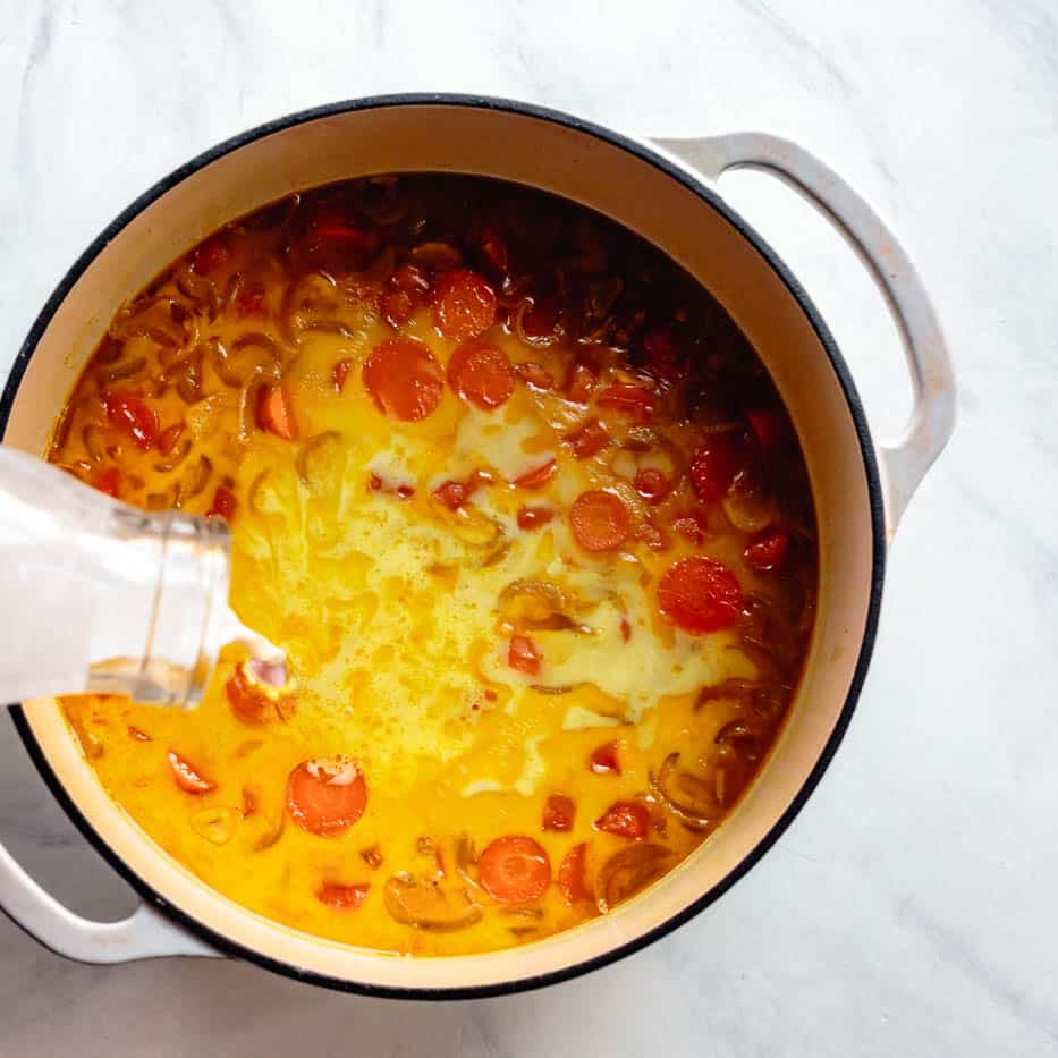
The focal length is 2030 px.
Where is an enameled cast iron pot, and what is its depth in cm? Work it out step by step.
Pixel: (690, 238)
Edge pixels: (23, 922), (832, 175)
Apparent span = √((832 - 23)² + (922 - 175)²) = 1101 px
True span ≈ 34.1 cm
Depth = focal length × true span / apparent span = 2030 × 34.1 / 1101 = 62.9 cm
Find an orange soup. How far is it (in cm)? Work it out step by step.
Pixel: (454, 563)
Edge pixels: (390, 182), (511, 944)
Apparent span = √((511 - 390)² + (944 - 182)²) = 772 px
True span ≈ 25.1 cm
Depth = focal length × true span / apparent span = 2030 × 25.1 / 772 = 66.0 cm
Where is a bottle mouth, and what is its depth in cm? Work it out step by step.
Pixel: (179, 615)
Edge pixels: (178, 511), (179, 708)
Apparent span = √((179 - 178)² + (708 - 511)²) = 197 px
True span ≈ 5.2 cm
Depth = focal length × true span / apparent span = 2030 × 5.2 / 197 = 53.6 cm
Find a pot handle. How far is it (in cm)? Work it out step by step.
Pixel: (886, 278)
Edge pixels: (762, 132), (944, 447)
Apparent span = √((944 - 762)² + (447 - 132)²) = 364 px
True span ≈ 10.9 cm
Depth = focal length × true span / apparent span = 2030 × 10.9 / 364 = 60.8 cm
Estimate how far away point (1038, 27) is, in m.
0.68
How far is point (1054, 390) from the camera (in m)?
0.68
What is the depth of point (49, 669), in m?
0.53
